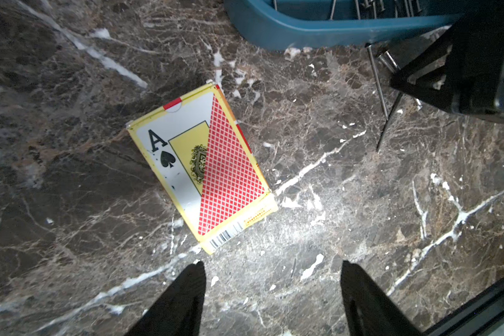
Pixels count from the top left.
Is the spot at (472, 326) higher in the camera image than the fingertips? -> no
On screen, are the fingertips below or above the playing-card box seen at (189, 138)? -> below
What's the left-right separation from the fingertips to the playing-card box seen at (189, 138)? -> left: 6.0 centimetres
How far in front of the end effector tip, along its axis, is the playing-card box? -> 7.6 centimetres
